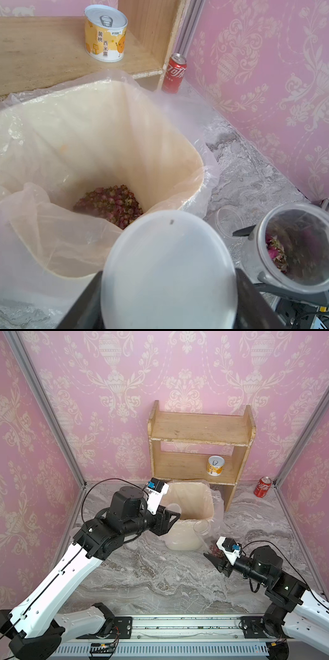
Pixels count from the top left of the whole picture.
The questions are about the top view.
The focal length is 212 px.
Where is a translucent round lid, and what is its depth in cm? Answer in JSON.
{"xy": [168, 280], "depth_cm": 8.2}
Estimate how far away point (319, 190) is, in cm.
70.9
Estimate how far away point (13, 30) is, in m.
0.384
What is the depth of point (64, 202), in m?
0.405
